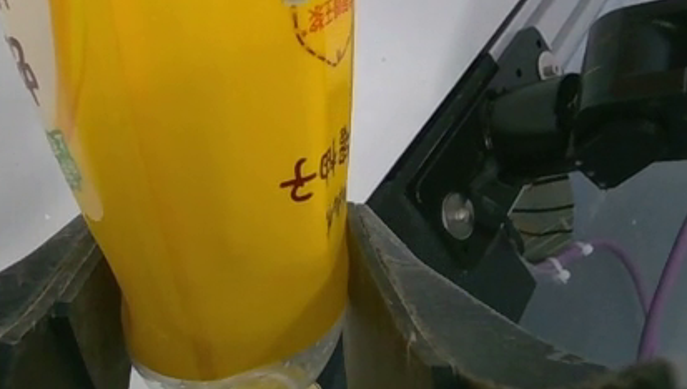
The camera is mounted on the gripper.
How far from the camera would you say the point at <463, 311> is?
Its depth is about 9.2 centimeters.
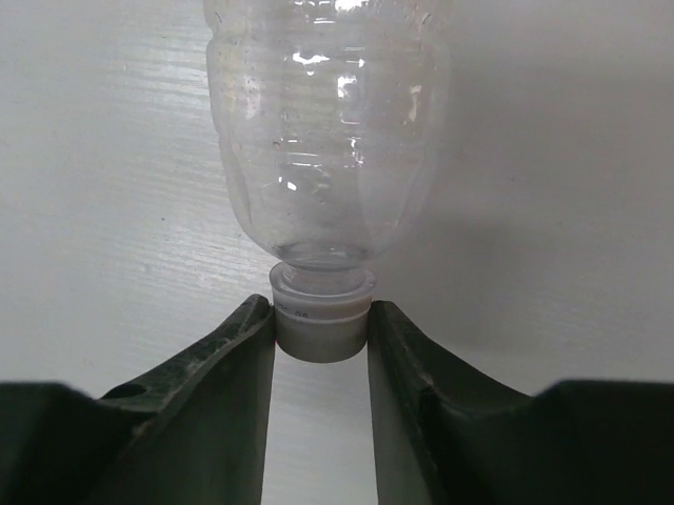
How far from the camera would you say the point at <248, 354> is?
Its depth is about 10.0 centimeters.
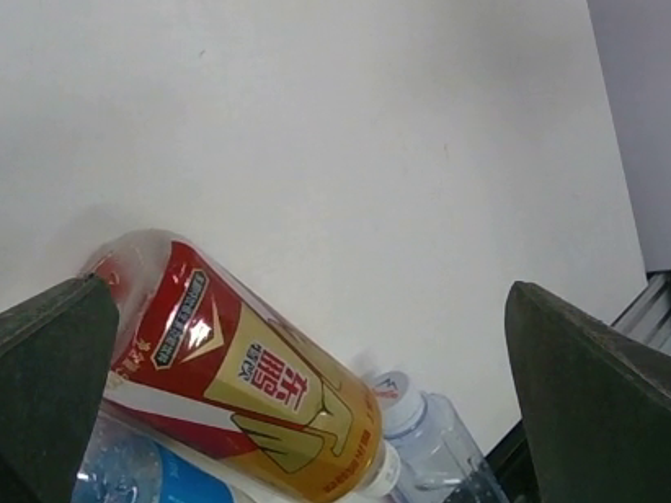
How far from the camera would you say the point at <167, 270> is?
Its depth is about 25.4 centimeters.
